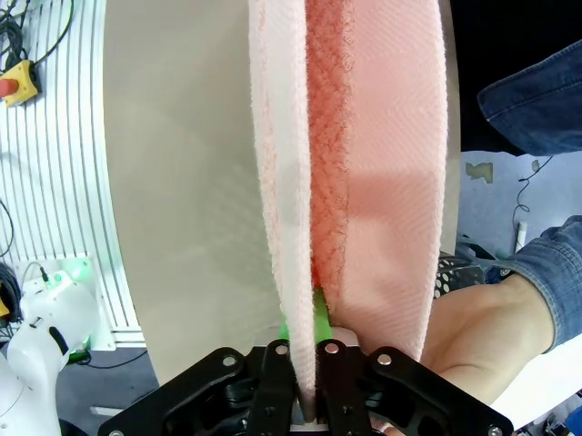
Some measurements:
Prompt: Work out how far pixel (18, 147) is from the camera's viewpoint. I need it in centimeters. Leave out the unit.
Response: 53.7

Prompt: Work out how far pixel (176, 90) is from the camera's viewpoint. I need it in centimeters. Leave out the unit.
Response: 44.3

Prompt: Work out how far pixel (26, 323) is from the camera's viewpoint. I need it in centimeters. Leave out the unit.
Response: 45.5

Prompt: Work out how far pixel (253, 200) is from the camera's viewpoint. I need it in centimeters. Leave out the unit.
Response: 50.3

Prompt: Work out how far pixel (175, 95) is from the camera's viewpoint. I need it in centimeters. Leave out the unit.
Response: 44.5

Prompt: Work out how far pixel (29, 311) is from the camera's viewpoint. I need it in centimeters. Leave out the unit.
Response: 51.2

